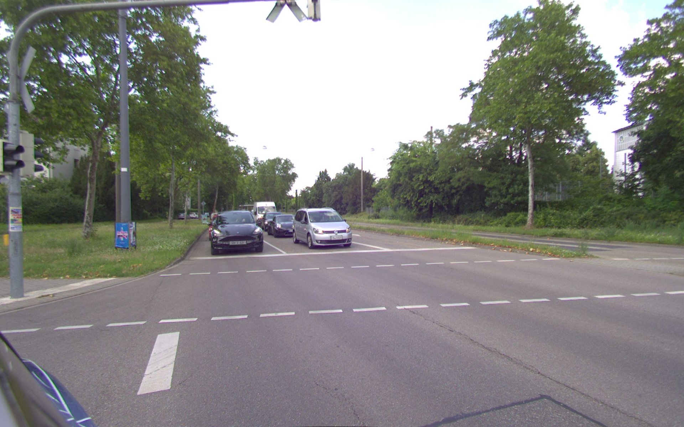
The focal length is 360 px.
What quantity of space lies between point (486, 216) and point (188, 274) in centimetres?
2809

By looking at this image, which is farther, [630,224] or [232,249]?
[630,224]

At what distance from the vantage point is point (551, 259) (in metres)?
9.96

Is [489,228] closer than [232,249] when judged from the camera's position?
No

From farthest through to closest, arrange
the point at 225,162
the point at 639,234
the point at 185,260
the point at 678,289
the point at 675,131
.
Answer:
the point at 225,162, the point at 675,131, the point at 639,234, the point at 185,260, the point at 678,289

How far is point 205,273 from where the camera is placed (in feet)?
30.3

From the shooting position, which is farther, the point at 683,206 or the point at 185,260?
the point at 683,206

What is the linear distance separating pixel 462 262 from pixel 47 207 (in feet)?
142

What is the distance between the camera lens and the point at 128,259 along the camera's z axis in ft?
34.9

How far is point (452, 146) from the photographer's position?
2964cm

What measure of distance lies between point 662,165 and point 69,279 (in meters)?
32.8

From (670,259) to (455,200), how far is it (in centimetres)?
2865

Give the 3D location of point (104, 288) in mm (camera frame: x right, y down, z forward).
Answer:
(-4983, 1587, 7626)

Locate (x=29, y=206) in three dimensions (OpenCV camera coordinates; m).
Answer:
(-30.98, -0.52, 35.83)

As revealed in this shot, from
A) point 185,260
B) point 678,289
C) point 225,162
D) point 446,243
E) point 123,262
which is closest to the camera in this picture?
point 678,289

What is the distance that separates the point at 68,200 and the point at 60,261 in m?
35.6

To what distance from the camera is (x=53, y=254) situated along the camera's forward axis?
12.7 meters

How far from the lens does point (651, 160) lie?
88.8ft

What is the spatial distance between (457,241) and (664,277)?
7.81m

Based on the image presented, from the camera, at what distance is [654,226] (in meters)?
19.8

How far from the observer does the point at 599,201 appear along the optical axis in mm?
26980

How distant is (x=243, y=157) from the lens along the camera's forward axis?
149 ft

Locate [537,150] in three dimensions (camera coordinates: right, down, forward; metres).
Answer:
(18.09, -5.41, 31.96)
